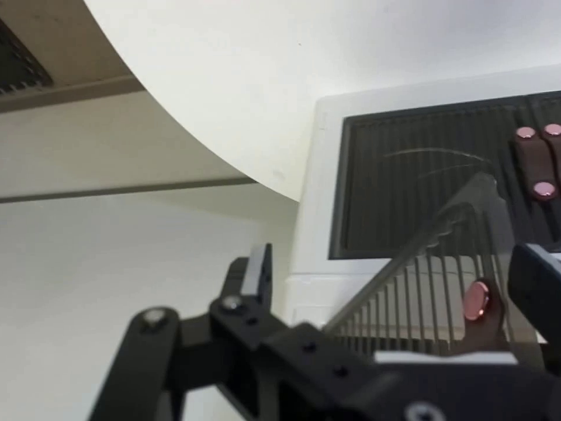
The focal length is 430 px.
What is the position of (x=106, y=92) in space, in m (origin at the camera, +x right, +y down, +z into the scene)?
(-0.603, -0.413, 1.533)

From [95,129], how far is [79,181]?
0.787 ft

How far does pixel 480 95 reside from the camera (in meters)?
0.467

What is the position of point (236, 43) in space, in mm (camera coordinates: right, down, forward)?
(-54, -207, 536)

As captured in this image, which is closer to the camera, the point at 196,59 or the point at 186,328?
the point at 186,328

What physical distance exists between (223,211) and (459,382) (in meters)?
0.887

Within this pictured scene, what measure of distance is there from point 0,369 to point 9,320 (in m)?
0.119

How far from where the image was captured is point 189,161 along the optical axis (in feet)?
3.672

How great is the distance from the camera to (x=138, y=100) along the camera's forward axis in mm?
1425

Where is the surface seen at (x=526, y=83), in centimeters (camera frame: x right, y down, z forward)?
(26.8, -13.8, 45.3)

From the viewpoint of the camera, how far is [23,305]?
1009mm

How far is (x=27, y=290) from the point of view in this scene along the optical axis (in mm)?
1036

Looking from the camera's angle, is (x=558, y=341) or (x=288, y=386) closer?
(x=288, y=386)

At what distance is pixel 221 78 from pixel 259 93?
5.4cm

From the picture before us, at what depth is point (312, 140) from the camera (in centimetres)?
53.5

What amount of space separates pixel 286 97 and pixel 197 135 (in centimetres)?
16.1

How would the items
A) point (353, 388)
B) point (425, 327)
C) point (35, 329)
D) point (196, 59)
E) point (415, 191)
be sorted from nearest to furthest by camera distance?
point (353, 388)
point (425, 327)
point (415, 191)
point (196, 59)
point (35, 329)

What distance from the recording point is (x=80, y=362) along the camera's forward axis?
846 millimetres

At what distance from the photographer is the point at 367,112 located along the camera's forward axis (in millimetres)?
529

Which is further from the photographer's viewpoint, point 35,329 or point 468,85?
point 35,329

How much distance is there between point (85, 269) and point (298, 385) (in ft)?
3.373

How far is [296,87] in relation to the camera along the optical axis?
56.6 centimetres

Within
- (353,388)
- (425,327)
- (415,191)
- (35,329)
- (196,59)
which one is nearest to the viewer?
(353,388)
